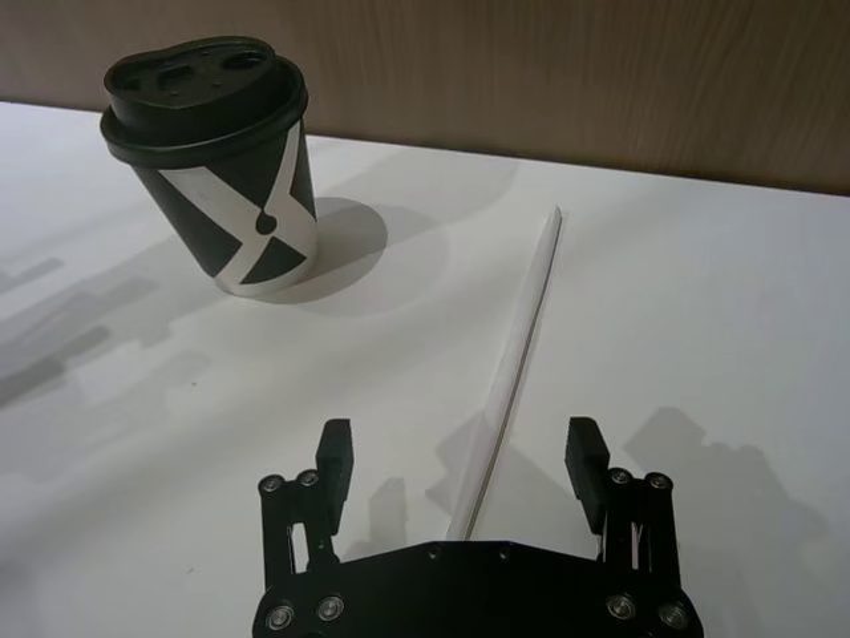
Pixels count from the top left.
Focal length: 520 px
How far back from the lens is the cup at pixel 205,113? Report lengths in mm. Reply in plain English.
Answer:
It's 204 millimeters away.
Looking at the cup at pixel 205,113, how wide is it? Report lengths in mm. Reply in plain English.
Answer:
73 millimeters, roughly.
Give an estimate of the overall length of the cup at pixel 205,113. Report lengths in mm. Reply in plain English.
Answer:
115 millimeters or so.
